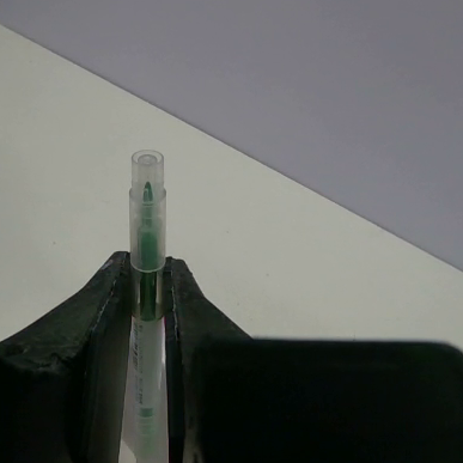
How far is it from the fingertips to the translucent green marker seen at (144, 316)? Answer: Roughly 18 millimetres
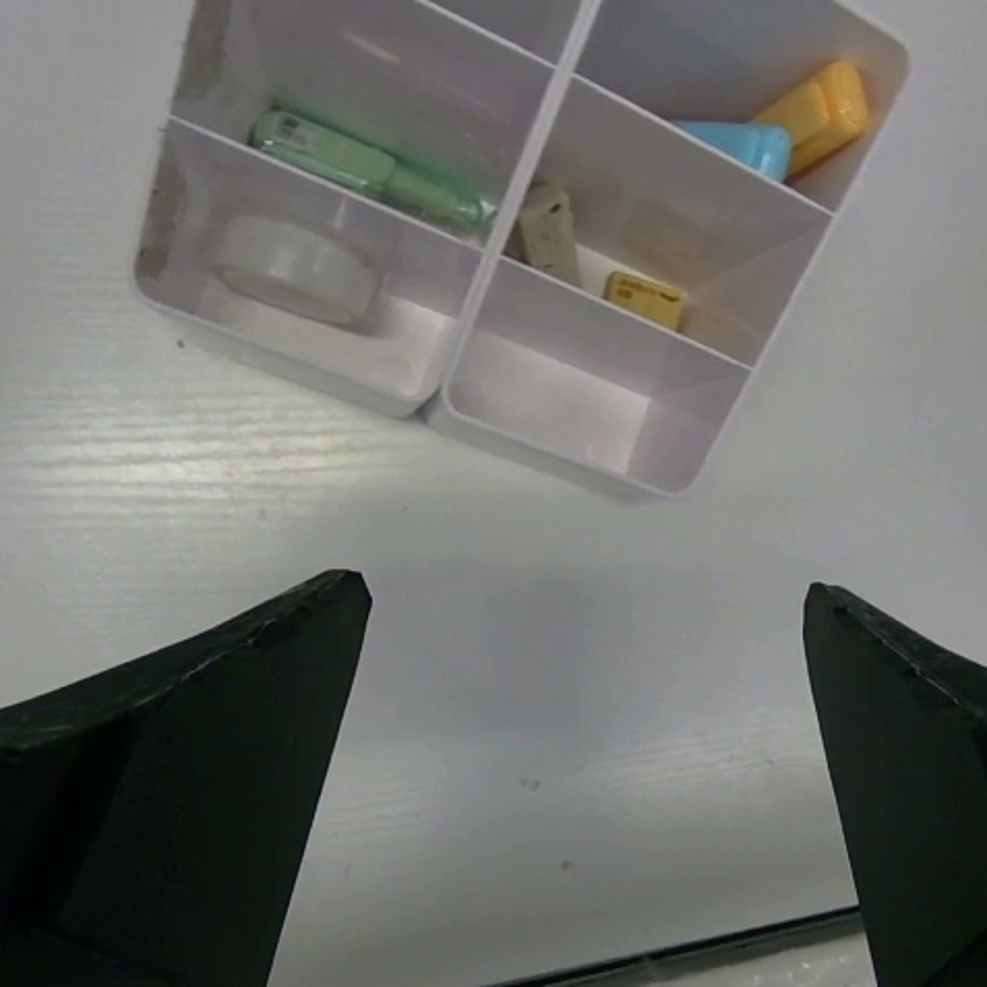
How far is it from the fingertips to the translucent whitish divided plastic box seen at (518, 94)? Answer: Roughly 168 millimetres
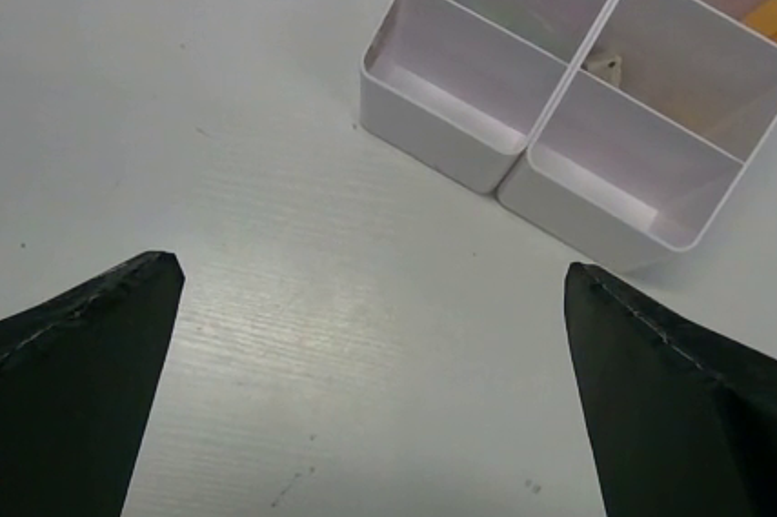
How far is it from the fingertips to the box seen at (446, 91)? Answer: Roughly 295 millimetres
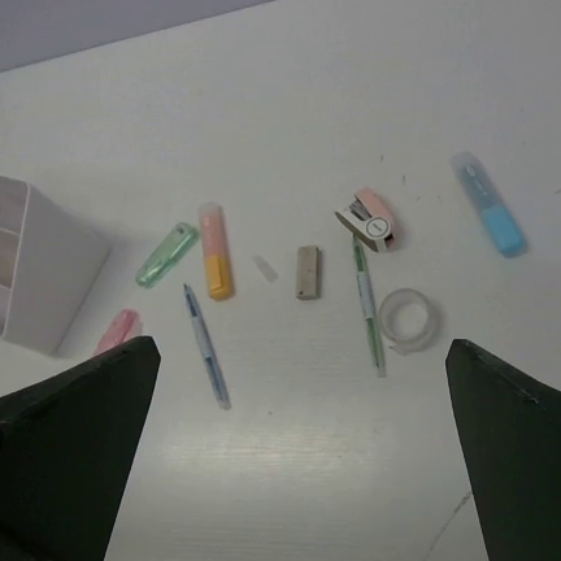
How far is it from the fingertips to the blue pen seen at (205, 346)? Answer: Roughly 378 millimetres
